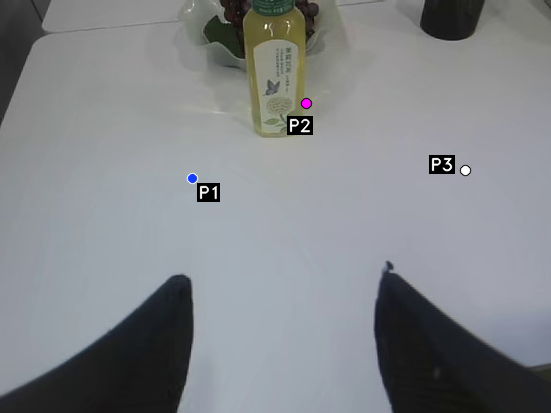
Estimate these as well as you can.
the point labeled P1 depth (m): 0.46
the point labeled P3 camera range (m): 0.46
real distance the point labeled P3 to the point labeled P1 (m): 0.30
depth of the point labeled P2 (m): 0.54
